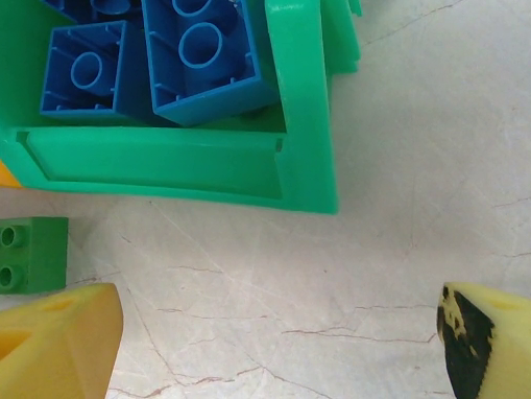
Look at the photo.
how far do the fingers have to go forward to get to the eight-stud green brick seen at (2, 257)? 0.066 meters
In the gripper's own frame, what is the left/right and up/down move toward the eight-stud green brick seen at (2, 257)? Left: 0.116 meters; down: 0.044 meters
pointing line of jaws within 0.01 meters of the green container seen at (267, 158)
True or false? False
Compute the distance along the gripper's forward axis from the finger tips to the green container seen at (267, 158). 0.034 meters
